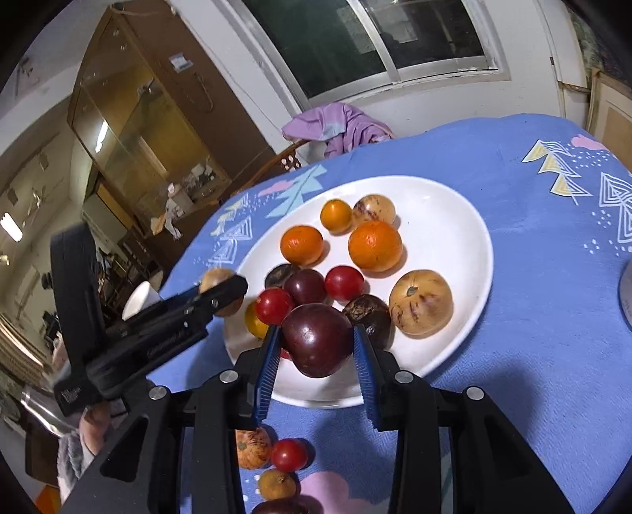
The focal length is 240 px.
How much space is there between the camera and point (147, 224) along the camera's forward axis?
1623 millimetres

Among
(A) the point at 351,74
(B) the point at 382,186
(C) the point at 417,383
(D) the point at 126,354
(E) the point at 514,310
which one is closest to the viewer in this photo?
(C) the point at 417,383

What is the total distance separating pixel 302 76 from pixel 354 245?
4.499 ft

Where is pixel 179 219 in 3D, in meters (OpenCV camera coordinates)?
(-0.765, -0.277, 1.173)

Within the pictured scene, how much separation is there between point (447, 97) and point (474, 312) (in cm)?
117.8

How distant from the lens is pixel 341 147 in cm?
89.6

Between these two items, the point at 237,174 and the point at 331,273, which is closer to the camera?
the point at 331,273

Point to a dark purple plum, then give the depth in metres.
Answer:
(317, 340), 0.111 metres

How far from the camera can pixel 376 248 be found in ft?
0.619

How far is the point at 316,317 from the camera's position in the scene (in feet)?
0.384

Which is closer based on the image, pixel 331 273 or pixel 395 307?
pixel 395 307

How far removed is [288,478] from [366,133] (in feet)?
2.903

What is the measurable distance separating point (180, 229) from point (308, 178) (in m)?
1.117

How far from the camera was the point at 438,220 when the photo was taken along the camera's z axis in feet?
0.686

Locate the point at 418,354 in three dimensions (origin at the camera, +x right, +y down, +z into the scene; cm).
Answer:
(6.6, 5.5, 14.2)

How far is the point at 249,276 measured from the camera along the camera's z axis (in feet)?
0.900

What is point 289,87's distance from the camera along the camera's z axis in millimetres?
1094

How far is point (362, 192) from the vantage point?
28.1cm
